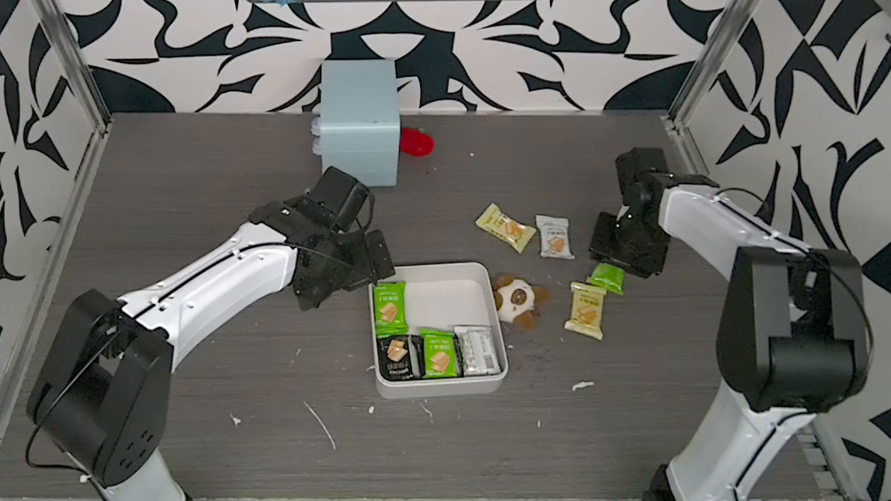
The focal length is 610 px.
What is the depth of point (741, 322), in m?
0.526
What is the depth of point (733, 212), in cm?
62.1
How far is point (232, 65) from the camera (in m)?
1.164
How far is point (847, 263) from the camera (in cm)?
51.3
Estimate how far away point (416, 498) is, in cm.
79.7
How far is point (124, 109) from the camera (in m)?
1.254
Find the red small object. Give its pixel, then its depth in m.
(414, 143), 1.175 m
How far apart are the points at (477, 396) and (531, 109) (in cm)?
61.8
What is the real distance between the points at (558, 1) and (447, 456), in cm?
76.9
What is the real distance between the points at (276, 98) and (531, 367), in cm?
69.0
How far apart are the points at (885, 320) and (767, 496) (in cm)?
36.0
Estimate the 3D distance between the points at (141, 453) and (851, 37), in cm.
100.7
